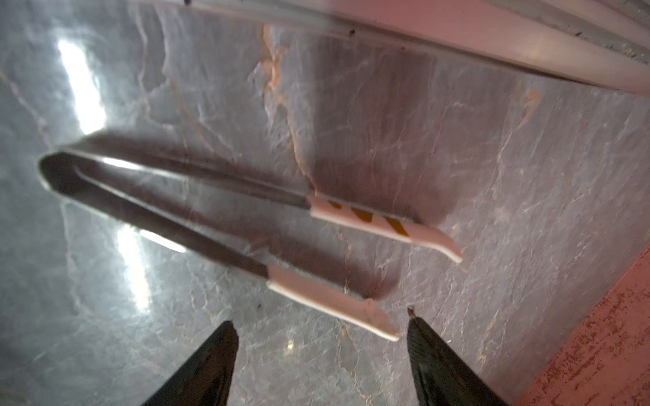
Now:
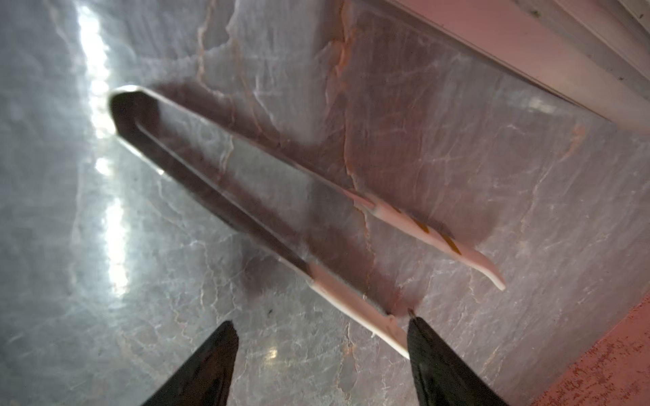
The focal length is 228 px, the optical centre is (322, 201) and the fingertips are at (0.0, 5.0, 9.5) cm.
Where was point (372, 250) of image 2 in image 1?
[344, 238]
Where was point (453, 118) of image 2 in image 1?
[395, 107]
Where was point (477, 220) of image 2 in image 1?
[444, 196]
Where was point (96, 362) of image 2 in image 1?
[112, 369]
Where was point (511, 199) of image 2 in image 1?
[475, 171]
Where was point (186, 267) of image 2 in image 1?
[173, 278]
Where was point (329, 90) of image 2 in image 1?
[268, 104]
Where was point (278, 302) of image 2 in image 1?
[264, 297]
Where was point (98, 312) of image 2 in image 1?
[104, 326]
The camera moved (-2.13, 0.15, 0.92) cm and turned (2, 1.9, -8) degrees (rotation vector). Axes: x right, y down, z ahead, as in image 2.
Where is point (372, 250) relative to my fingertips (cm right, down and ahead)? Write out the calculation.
In image 1: (344, 238)
Lens distortion: small
Corrected for the turn = (344, 238) rotated by (-2, -1.9, 8) degrees = (331, 248)
Disparity in x = 331 - 372 = -41 px
Pixels from centre = 331 - 322 = 9 px
Depth = (focal length * move right - pixels from centre * move ahead) / disparity = (228 * (-2.13) - 9 * 0.92) / (-41) = (-485.64 - 8.28) / (-41) = -493.92 / (-41) = 12.0 cm
Right of the camera ≈ 2.6 cm
Down from the camera ≈ 2.4 cm
Offset = (right, down, depth) - fingertips = (2.6, 2.4, 12.0) - (0.0, 5.0, 9.5) = (2.6, -2.6, 2.5) cm
Between the fingers? no
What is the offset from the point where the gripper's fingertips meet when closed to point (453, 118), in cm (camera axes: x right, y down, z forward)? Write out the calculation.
In image 1: (395, 107)
Lens distortion: small
Corrected for the turn = (395, 107) rotated by (-2, -1.9, 8) degrees = (397, 127)
Disparity in x = 397 - 453 = -56 px
Pixels from centre = 397 - 322 = 75 px
Depth = (focal length * move right - pixels from centre * move ahead) / disparity = (228 * (-2.13) - 75 * 0.92) / (-56) = (-485.64 - 69) / (-56) = -554.64 / (-56) = 9.9 cm
Right of the camera ≈ 5.7 cm
Down from the camera ≈ -3.4 cm
Offset = (right, down, depth) - fingertips = (5.7, -3.4, 9.9) - (0.0, 5.0, 9.5) = (5.7, -8.4, 0.4) cm
Between the fingers? no
